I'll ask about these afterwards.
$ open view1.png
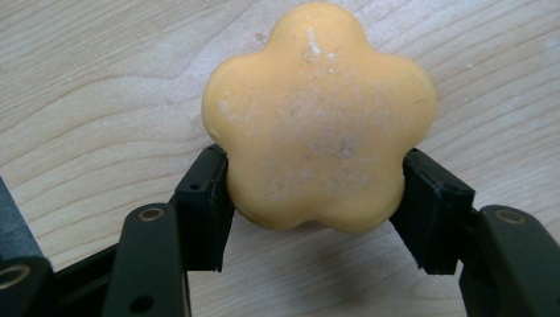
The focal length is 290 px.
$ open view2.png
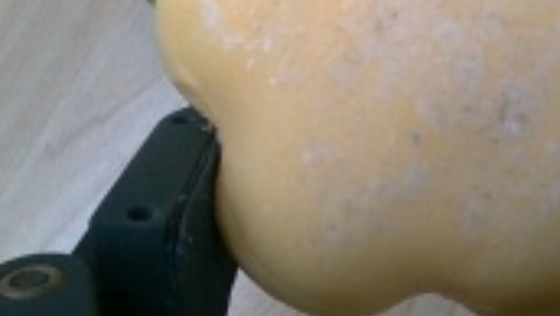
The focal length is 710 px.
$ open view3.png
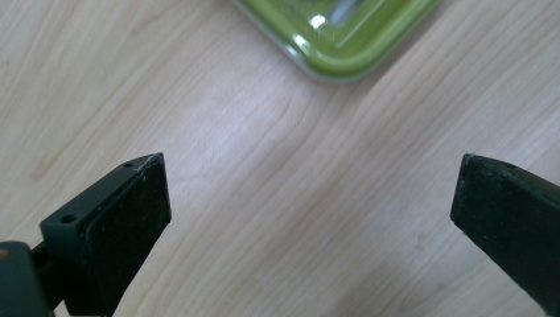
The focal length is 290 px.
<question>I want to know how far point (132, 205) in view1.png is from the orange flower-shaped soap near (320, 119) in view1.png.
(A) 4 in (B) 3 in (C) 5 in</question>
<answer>A</answer>
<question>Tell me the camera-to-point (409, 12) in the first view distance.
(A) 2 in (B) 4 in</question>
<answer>B</answer>
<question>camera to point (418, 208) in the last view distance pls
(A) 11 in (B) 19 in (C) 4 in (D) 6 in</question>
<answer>D</answer>
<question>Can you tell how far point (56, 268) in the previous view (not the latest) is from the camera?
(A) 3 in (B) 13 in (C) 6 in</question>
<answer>A</answer>
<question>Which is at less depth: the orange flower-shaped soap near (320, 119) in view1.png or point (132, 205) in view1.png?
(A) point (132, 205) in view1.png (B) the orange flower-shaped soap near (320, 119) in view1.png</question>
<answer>B</answer>
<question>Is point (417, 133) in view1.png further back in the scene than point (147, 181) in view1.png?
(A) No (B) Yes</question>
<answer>A</answer>
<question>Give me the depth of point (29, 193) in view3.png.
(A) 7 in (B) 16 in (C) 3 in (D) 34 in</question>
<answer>A</answer>
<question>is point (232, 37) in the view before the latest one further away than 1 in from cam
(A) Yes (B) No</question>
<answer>A</answer>
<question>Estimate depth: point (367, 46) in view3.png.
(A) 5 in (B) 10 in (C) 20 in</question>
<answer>A</answer>
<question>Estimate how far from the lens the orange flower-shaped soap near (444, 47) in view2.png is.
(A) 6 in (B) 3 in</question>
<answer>B</answer>
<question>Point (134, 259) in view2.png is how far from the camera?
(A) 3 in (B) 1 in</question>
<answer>A</answer>
